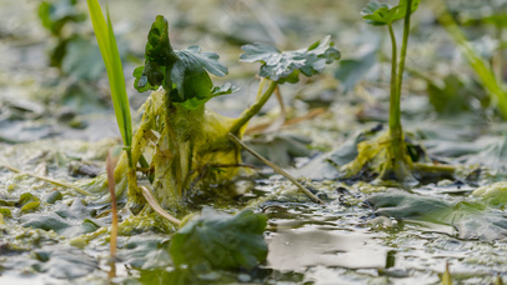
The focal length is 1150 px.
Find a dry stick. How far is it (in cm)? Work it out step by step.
Location: (114, 213)
Edge pixels: (109, 151), (114, 276)
Size in pixels = √((114 - 109)² + (276 - 151)²) = 125 px
Real size ≈ 5.3 cm
Depth = focal length × real size / size in pixels = 1150 × 5.3 / 125 = 48.8 cm
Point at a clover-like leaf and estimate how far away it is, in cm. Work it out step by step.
Location: (291, 60)
Edge pixels: (241, 60), (339, 56)
Size in pixels = √((339 - 241)² + (60 - 56)²) = 98 px
Real size ≈ 4.3 cm
Depth = focal length × real size / size in pixels = 1150 × 4.3 / 98 = 50.5 cm
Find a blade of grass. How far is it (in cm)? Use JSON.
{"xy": [105, 46], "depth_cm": 49.9}
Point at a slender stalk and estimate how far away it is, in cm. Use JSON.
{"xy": [401, 66], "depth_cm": 53.8}
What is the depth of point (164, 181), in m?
0.503
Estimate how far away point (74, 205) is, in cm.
51.5
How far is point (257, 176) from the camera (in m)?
0.567
